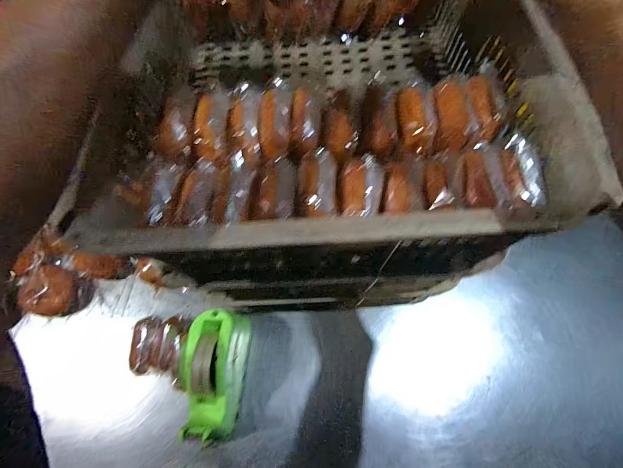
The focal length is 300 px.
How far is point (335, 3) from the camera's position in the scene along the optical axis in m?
0.443

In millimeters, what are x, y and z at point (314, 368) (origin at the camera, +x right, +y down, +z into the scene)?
(6, 247, 559)

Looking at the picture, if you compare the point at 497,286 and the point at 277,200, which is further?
the point at 497,286

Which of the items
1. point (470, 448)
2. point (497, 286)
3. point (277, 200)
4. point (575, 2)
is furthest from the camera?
point (497, 286)

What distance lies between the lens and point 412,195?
0.279m

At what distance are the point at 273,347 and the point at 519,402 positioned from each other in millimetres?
444

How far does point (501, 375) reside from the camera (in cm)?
55.6

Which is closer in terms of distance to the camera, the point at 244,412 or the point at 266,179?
the point at 266,179

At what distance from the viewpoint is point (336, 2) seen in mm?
442

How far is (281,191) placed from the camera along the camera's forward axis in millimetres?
286

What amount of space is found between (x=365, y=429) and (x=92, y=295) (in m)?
0.576

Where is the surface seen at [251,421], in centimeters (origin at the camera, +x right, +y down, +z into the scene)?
(-10.3, 32.4, 52.3)

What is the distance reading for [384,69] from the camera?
18.18 inches

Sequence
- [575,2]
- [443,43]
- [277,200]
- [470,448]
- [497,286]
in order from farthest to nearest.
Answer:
1. [497,286]
2. [470,448]
3. [443,43]
4. [277,200]
5. [575,2]

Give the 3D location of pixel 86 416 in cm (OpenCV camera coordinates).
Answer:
(-41.1, 33.3, 55.5)

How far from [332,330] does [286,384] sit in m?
0.127

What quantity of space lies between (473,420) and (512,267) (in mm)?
289

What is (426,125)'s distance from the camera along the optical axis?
12.12 inches

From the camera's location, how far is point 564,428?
49.6 centimetres

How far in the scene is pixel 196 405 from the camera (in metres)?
0.474

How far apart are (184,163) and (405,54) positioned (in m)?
0.377

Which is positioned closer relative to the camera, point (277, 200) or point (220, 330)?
point (277, 200)

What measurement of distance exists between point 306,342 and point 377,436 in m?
0.192
